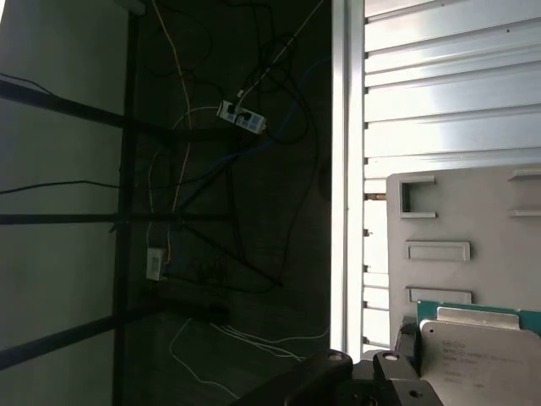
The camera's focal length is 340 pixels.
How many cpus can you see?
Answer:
There is one cpu in view, partly cut off at the edge.
From the camera, how far is the point at x=19, y=370 in feet? Digits only.
Answer:
4.2
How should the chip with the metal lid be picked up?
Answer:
By its edges, gently
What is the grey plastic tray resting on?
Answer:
The grey tray is on a ridged, silvery metal surface.
Is the point at x=307, y=284 more in the foreground than the cpu located at x=482, y=351? Return a boolean.
Answer:
false
